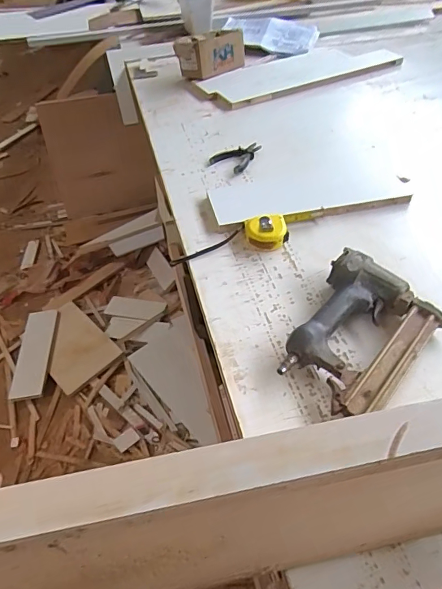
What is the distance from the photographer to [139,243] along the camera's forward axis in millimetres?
1869

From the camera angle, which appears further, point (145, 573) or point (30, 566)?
point (145, 573)

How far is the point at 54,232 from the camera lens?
6.656 ft

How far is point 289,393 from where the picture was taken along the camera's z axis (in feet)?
1.762

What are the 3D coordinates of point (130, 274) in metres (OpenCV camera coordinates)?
(-0.374, -0.084, 1.826)

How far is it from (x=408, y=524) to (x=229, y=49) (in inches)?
44.80

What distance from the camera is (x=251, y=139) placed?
945mm

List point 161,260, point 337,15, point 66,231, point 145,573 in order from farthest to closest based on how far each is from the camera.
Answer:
point 66,231
point 161,260
point 337,15
point 145,573

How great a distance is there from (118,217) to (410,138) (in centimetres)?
138.6

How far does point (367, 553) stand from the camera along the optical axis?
41.5 cm

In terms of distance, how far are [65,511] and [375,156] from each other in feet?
2.797

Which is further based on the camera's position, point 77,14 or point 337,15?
point 77,14

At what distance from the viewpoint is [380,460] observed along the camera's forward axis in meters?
0.319

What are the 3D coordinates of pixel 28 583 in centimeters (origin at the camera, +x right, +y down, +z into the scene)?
(-14.4, 21.5, 33.0)

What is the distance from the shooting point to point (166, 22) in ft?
4.887

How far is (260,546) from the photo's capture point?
0.371m

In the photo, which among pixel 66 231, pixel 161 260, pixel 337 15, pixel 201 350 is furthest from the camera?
pixel 66 231

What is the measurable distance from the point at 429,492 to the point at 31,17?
2602 mm

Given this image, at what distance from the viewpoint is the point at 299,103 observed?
1091 millimetres

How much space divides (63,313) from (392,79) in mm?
1314

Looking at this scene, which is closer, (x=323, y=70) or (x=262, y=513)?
(x=262, y=513)

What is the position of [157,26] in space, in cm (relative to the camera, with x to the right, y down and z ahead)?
(-21.2, -90.3, 147.8)

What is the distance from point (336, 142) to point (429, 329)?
1.740 feet
